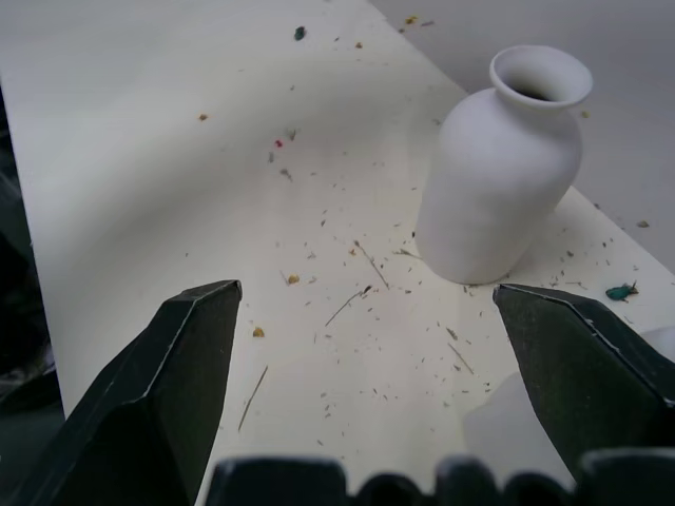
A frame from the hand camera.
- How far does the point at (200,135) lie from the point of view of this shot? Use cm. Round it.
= 37
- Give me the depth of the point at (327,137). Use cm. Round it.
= 37
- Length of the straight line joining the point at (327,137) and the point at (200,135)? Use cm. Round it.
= 11
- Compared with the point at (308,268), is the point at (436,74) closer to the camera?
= No.
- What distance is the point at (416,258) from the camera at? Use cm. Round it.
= 30
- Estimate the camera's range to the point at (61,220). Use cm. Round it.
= 32
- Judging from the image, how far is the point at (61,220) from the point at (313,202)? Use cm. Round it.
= 19
